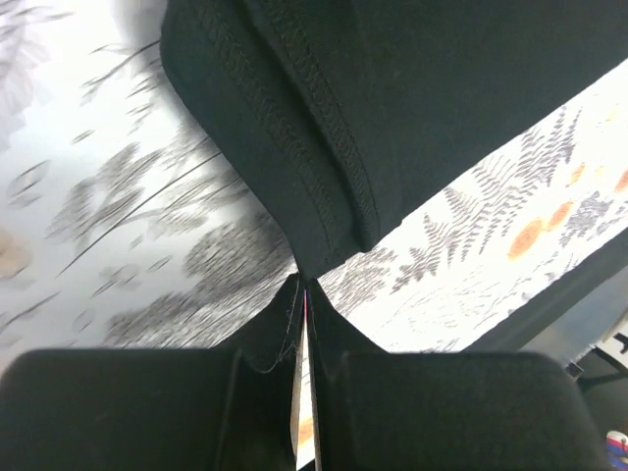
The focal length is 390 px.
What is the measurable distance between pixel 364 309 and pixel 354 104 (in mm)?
123

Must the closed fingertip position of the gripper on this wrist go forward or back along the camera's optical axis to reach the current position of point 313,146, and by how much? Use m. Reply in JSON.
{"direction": "back", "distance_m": 0.028}

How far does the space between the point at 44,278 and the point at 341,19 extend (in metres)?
0.112

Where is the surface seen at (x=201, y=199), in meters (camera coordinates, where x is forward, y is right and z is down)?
(0.121, -0.033, -0.012)

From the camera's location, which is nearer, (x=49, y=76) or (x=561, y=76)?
(x=49, y=76)

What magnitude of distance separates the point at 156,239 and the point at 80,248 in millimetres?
21

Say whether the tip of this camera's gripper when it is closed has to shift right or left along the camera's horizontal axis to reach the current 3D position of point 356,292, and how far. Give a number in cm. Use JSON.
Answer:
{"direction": "right", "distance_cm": 2.7}

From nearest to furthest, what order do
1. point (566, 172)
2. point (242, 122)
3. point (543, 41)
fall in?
point (242, 122)
point (543, 41)
point (566, 172)

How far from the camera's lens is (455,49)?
5.53 inches

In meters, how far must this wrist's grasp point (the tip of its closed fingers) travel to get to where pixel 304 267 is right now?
0.012

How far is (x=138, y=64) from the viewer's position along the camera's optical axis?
0.091 m

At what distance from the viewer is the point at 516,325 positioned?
0.406 meters

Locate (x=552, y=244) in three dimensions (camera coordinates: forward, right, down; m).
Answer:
(0.329, 0.213, 0.005)

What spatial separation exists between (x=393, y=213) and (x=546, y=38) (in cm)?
10.1

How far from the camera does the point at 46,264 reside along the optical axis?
105mm

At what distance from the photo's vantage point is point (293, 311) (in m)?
0.106

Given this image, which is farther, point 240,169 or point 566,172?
point 566,172

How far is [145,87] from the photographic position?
0.310ft

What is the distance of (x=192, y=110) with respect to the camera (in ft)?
0.329

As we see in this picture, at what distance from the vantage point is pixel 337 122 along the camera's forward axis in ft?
0.395

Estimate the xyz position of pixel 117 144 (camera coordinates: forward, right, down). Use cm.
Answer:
(9.8, -4.9, -2.4)

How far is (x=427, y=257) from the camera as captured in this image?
0.718 ft

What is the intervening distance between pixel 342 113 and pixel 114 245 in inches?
3.15

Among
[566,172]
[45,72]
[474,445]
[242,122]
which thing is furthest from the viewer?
[566,172]

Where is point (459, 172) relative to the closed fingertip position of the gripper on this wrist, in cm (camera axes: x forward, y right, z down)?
(3.2, 7.4, -5.0)

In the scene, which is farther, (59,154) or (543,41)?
(543,41)

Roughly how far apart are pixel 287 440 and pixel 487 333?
347 millimetres
